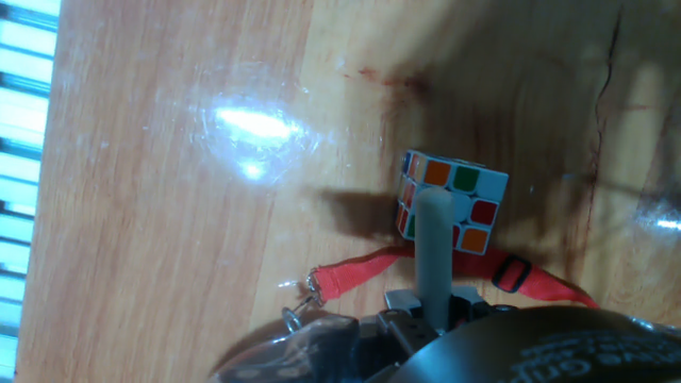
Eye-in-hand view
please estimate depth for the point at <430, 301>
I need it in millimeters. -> ~163 mm
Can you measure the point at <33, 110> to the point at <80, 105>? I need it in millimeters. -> ~34 mm
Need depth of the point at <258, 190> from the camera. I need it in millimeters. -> ~353 mm
